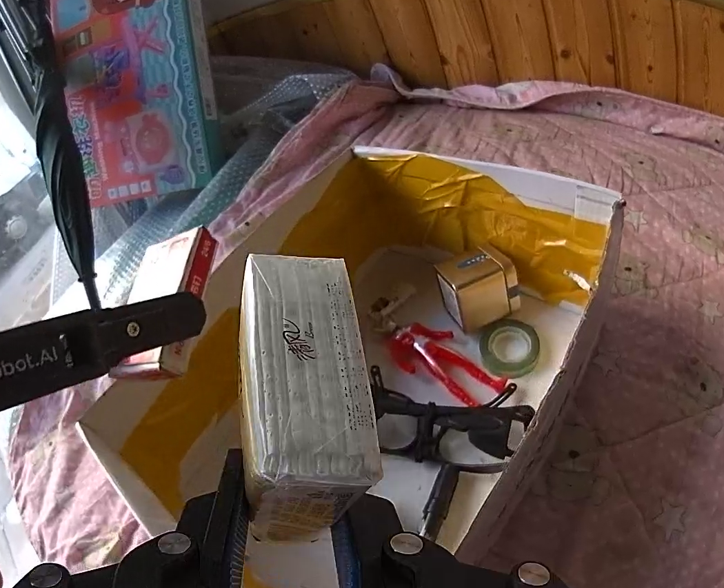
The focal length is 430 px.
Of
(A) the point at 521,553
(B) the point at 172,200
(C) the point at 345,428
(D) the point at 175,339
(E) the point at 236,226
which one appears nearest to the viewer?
(C) the point at 345,428

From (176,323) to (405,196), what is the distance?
0.828 ft

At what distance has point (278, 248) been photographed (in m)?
0.32

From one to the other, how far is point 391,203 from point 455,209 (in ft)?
0.21

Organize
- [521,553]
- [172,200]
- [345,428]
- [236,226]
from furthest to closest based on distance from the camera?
[172,200] > [236,226] > [521,553] > [345,428]

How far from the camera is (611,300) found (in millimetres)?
324

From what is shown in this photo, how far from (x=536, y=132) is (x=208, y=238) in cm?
47.9

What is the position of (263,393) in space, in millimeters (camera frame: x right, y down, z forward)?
(-18, 18, 74)

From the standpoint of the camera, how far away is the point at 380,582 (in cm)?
6.8

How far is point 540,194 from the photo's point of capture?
0.28 meters

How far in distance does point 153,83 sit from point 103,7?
0.661 feet

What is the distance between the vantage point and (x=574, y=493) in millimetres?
230

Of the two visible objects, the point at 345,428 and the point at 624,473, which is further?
the point at 624,473

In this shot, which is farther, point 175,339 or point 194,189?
point 194,189

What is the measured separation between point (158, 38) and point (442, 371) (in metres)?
0.66

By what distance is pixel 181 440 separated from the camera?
287 millimetres

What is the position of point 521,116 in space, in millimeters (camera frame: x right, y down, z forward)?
(235, -255, 544)

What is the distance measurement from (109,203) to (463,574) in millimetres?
811

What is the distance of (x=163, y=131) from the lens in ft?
2.04

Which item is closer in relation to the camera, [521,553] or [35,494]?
[521,553]

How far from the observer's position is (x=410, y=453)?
275 millimetres

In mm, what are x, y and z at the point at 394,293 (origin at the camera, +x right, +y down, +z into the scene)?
(29, -1, 385)

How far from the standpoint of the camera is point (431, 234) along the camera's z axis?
1.227 feet
